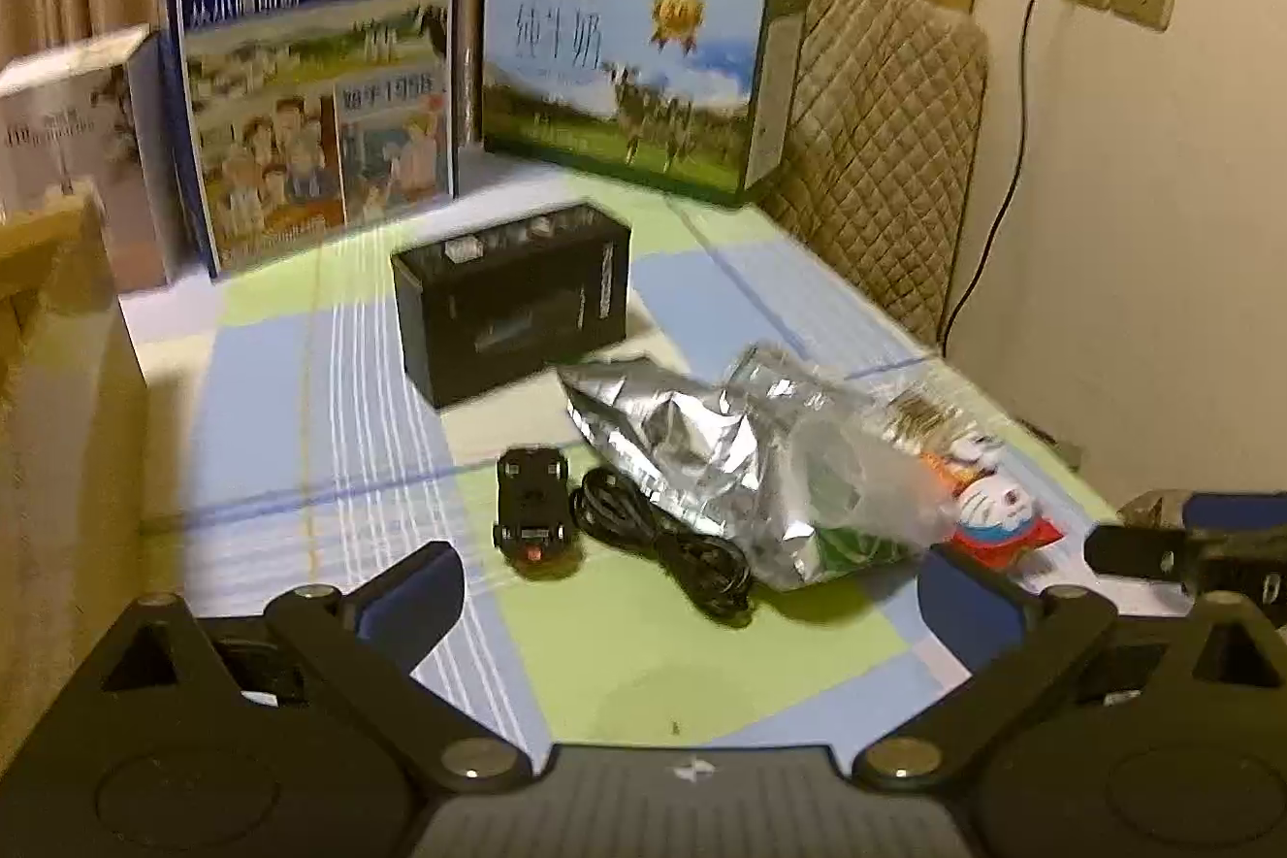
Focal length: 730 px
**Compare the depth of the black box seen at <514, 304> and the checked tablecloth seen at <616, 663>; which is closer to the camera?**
the checked tablecloth

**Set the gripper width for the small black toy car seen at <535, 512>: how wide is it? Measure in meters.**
0.033 meters

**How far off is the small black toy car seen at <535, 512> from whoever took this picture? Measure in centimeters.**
30.3 centimeters

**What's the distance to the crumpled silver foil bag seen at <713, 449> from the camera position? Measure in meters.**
0.329 meters

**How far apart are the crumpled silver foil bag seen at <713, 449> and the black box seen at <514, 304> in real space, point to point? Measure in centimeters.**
13.3 centimeters

